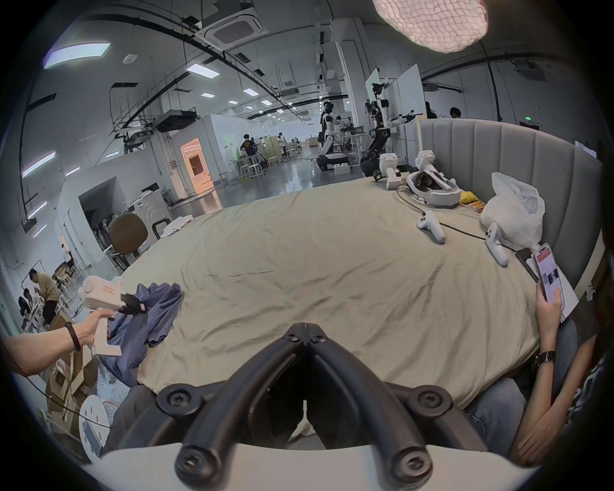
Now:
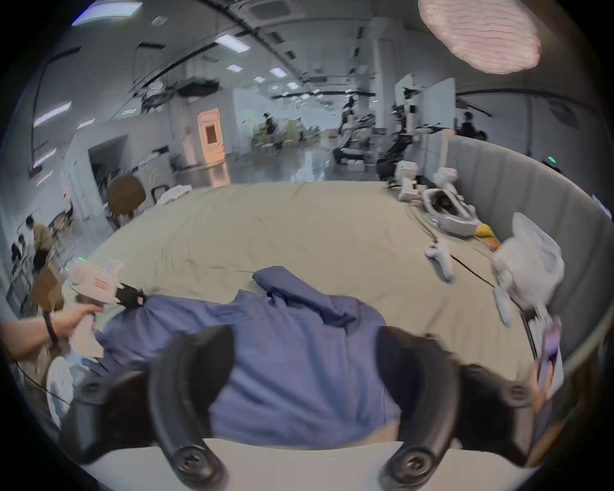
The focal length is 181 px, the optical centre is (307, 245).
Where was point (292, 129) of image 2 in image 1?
[274, 145]
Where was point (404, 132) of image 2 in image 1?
[381, 127]
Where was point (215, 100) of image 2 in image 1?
[194, 130]
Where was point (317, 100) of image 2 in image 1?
[293, 112]
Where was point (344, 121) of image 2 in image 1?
[324, 128]
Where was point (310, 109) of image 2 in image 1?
[287, 123]
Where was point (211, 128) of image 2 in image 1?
[195, 158]
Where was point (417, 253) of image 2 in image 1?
[410, 228]
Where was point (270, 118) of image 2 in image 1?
[251, 138]
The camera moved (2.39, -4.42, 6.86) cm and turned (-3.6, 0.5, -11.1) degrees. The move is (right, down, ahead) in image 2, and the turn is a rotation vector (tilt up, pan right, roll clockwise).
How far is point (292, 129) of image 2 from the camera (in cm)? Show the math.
Same point in image 1: (274, 145)
Lens distortion: too large to triangulate
Depth by eye ≈ 599.4 cm
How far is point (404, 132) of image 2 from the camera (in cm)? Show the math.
Same point in image 1: (381, 127)
Lens distortion: too large to triangulate
Depth by eye ≈ 199.7 cm
